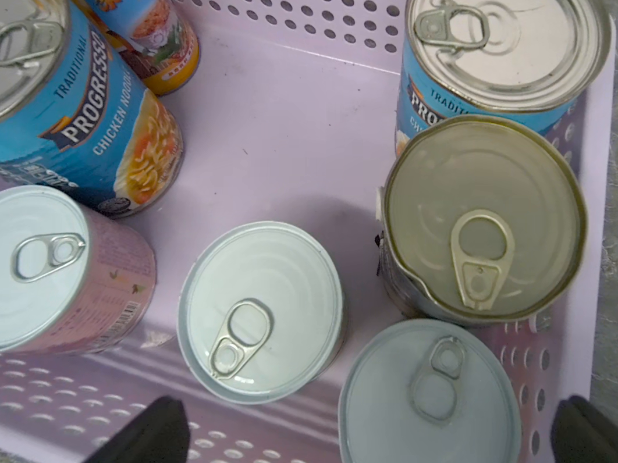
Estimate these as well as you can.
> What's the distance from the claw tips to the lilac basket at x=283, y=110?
About 22.0 cm
